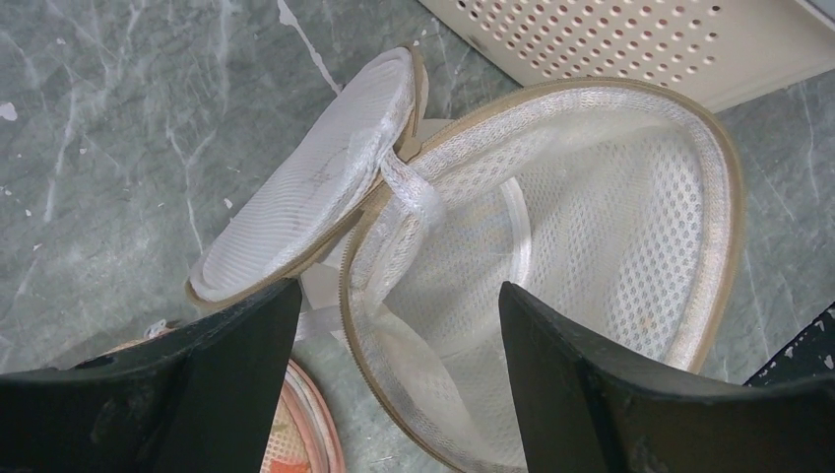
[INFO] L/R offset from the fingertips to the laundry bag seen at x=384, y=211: 0.004 m to the left
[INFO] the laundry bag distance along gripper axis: 0.014 m
